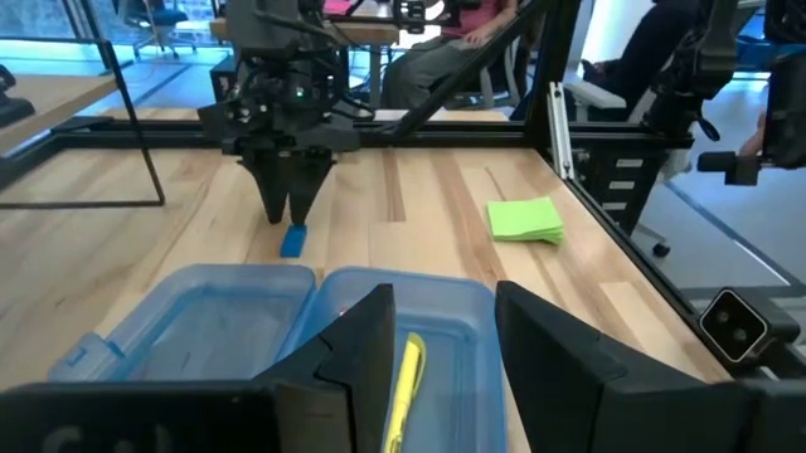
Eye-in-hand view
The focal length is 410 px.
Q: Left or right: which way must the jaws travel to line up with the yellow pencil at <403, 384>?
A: left
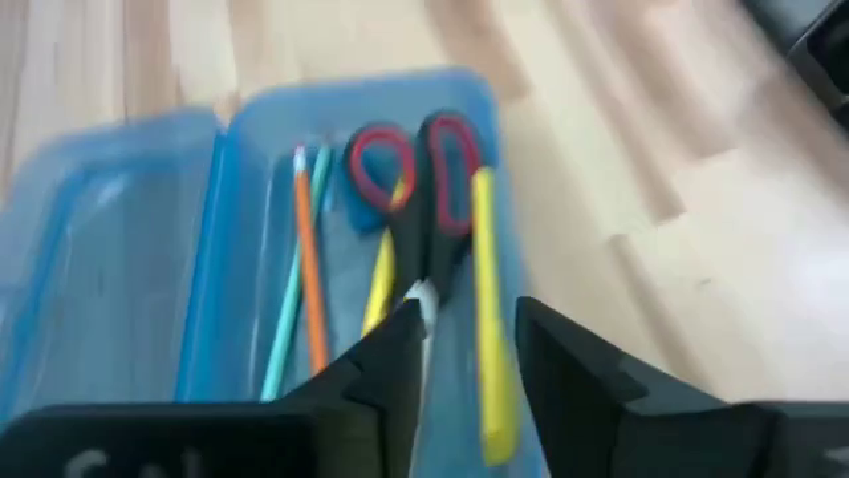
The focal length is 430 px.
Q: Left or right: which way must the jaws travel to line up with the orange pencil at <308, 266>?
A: left
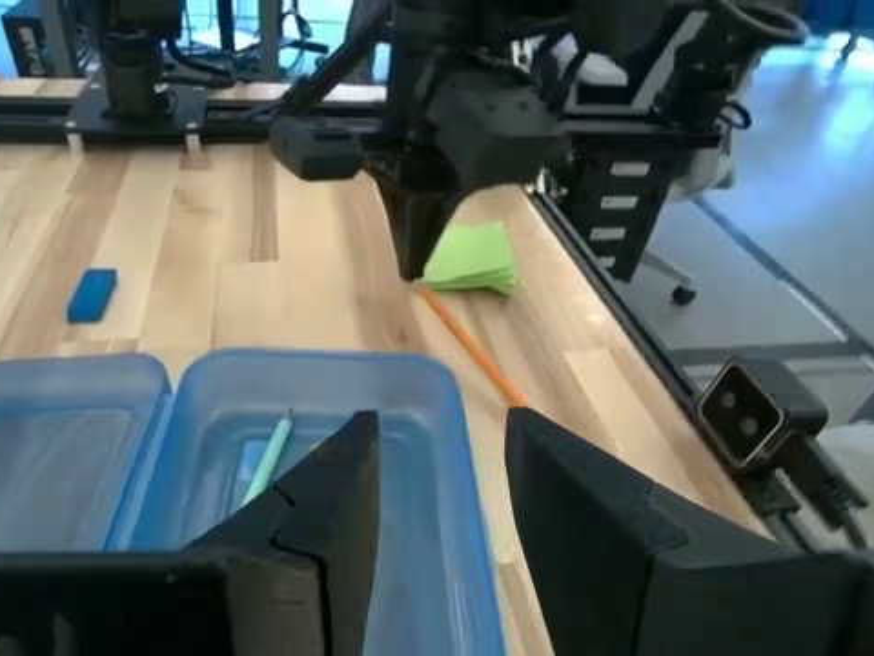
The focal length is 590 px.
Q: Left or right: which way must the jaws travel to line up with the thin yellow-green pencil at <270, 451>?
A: left
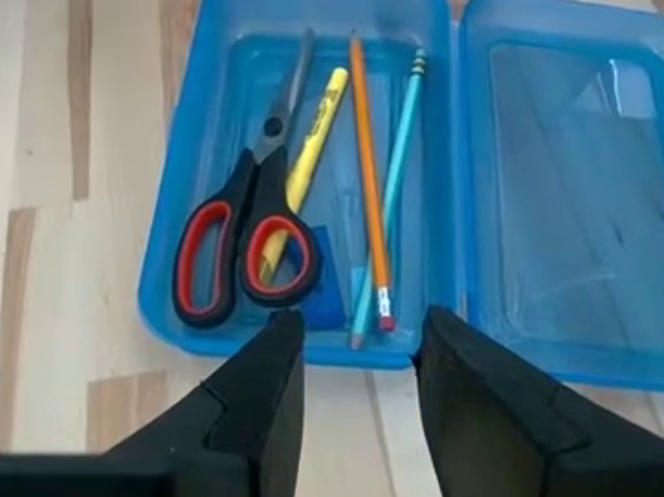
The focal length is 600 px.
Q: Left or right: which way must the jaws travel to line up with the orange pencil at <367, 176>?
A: right
